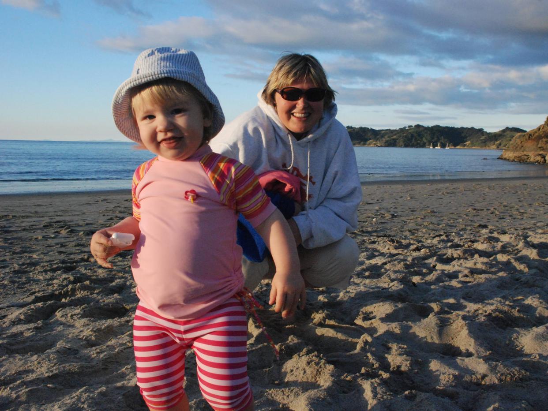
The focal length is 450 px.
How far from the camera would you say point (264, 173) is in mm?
2850

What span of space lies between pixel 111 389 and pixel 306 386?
96 cm

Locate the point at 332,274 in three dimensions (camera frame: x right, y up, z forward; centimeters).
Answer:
(41, -48, 317)

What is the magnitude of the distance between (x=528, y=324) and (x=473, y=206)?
649 cm

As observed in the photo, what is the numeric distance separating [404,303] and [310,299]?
71 centimetres

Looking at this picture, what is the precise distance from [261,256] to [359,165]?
27077mm

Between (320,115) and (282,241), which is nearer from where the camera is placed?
(282,241)

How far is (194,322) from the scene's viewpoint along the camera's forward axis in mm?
1794

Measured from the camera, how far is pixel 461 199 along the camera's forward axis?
33.5 ft

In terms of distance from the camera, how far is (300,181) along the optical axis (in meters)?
2.83

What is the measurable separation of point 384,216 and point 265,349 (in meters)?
5.36

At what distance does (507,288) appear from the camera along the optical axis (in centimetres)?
364

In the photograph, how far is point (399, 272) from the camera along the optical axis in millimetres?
4129

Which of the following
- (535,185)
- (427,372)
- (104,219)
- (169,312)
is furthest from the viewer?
(535,185)

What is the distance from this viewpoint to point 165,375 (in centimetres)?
183

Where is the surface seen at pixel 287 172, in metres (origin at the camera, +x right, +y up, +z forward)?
(0.09, 0.21, 2.92)

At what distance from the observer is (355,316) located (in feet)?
10.4

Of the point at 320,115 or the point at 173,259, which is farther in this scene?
the point at 320,115

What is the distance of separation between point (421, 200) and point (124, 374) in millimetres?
8590

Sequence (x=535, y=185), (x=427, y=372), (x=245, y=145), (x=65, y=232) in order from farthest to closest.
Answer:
(x=535, y=185), (x=65, y=232), (x=245, y=145), (x=427, y=372)

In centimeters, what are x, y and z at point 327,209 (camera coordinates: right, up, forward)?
(35, -3, 300)

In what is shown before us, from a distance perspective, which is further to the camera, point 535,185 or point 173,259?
point 535,185

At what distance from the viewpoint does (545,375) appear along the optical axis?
2291 mm
